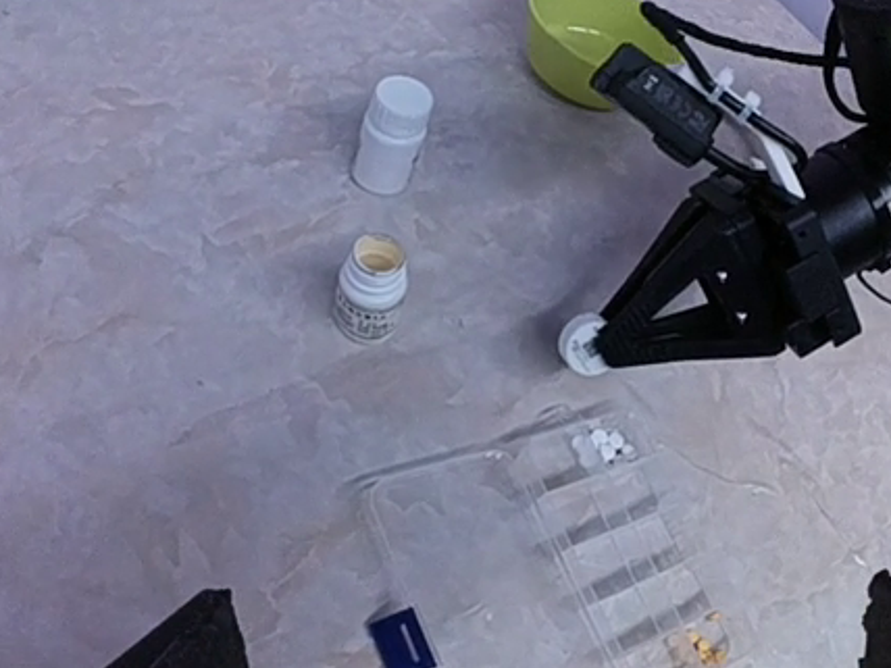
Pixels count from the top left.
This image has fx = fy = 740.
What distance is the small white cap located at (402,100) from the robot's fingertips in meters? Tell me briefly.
Estimated at 0.290 m.
